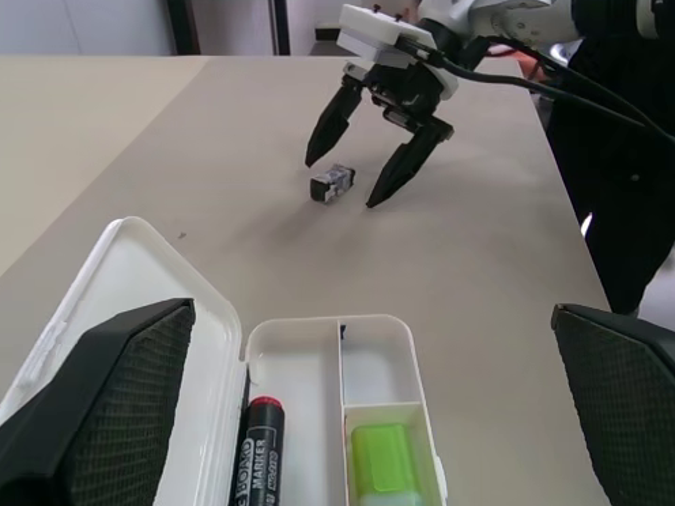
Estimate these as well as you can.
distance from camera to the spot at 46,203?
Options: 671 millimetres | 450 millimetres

450 millimetres

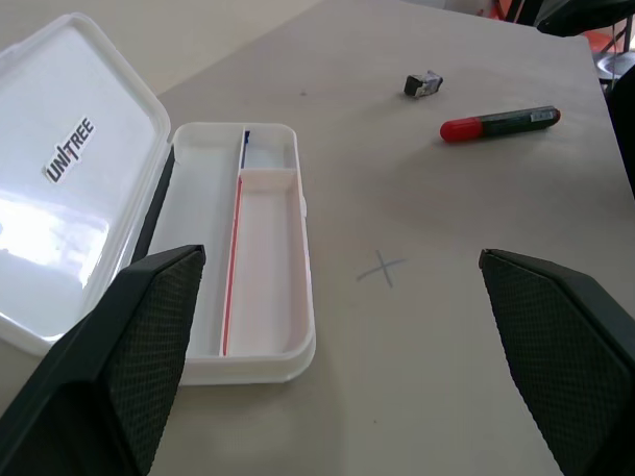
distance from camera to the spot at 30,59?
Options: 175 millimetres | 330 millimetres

175 millimetres

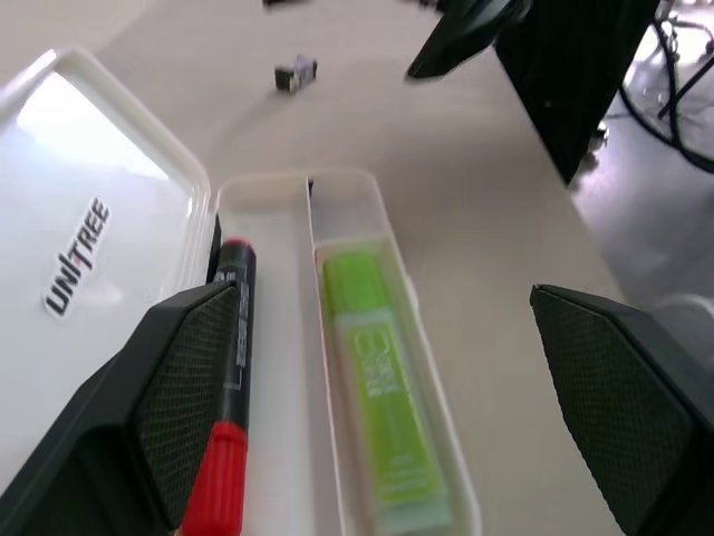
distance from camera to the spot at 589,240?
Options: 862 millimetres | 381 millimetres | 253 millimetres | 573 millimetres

253 millimetres

